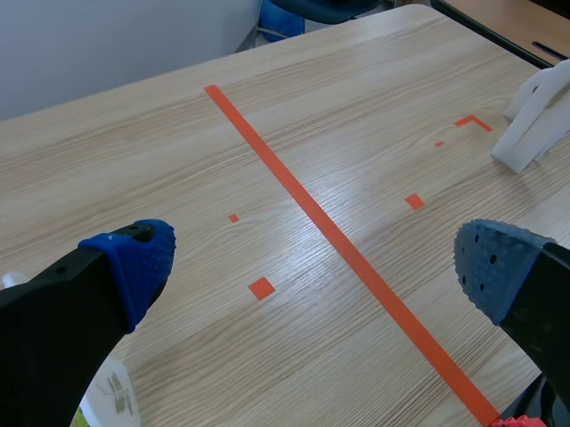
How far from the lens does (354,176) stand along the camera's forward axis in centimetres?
44.1

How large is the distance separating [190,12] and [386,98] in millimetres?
1037

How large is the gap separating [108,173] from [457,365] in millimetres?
428

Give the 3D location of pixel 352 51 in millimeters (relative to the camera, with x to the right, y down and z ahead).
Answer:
(113, -300, 613)

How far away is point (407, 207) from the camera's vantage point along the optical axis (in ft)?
1.369

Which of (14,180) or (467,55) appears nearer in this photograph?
(14,180)

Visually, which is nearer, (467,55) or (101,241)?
(101,241)

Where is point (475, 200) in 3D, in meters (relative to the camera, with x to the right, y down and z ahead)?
(0.232, -0.025, 0.431)

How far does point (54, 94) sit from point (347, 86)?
74.1 centimetres

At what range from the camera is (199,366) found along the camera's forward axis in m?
0.304

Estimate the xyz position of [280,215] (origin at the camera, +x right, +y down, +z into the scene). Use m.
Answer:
(-0.009, -0.006, 0.399)

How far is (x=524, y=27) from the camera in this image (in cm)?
70.4

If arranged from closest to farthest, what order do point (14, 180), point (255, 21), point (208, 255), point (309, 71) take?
1. point (208, 255)
2. point (14, 180)
3. point (309, 71)
4. point (255, 21)

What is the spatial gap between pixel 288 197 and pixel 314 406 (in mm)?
222

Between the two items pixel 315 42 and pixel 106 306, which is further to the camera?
pixel 315 42

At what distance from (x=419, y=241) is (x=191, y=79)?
1.335 feet

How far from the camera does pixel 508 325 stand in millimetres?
89

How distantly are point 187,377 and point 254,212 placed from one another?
7.21 inches

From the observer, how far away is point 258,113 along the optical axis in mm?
498

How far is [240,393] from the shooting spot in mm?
293

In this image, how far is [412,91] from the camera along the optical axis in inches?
21.83

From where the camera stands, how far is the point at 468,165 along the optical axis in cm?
46.7

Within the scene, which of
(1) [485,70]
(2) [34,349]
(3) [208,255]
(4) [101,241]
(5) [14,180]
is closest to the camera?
(2) [34,349]
